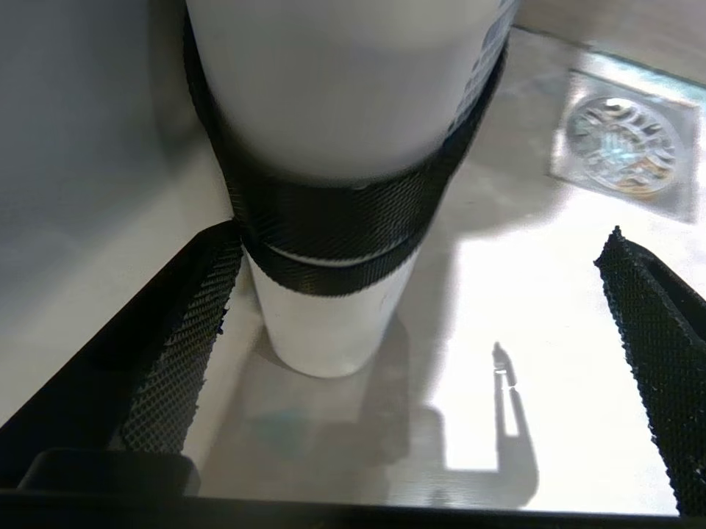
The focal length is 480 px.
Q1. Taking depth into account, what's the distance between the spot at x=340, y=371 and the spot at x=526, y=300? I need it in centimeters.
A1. I'd say 10.9 centimeters.

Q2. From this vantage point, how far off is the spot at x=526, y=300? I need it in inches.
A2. Approximately 9.9 inches.

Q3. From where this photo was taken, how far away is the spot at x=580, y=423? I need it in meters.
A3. It's roughly 0.227 meters from the lens.

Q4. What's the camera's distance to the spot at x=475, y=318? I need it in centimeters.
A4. That's 24.4 centimeters.

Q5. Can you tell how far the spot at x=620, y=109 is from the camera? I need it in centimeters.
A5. Approximately 30.7 centimeters.

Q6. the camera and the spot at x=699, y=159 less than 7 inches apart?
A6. No

